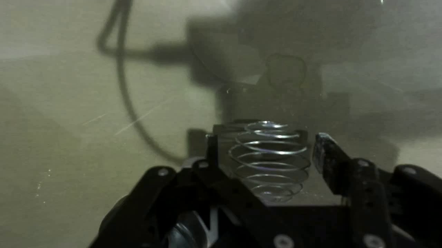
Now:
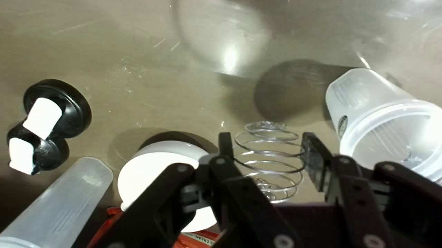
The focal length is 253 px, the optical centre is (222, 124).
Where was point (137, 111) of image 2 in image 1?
hidden
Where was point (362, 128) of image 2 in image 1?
out of view
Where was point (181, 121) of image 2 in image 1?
hidden
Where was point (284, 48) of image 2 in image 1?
out of view
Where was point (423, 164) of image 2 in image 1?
out of view
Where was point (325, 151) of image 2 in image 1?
on the gripper
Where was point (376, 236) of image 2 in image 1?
on the gripper
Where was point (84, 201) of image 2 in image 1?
out of view
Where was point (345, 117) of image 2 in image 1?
out of view
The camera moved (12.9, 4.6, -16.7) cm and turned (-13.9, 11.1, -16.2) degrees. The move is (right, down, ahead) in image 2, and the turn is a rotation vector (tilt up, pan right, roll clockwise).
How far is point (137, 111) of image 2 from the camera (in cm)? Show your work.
Same point in image 1: hidden, so can't triangulate
Depth by eye ≈ 38.7 cm
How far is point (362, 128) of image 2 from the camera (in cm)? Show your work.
Same point in image 1: out of view, so can't triangulate
Depth by eye ≈ 21.7 cm
